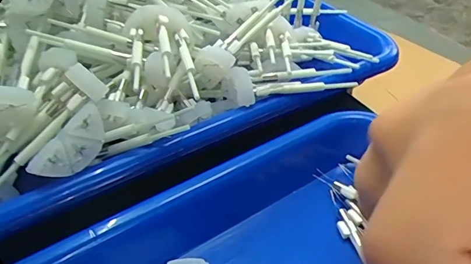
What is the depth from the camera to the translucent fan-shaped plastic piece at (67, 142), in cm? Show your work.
Edge pixels: (95, 105), (29, 173)
Actual span across the view ~ 4.3 cm
Span in pixels = sqrt((95 - 29)**2 + (173 - 105)**2) = 95 px
Focal length ~ 420 px
Distance = focal length * actual span / span in pixels = 420 * 4.3 / 95 = 19.0 cm
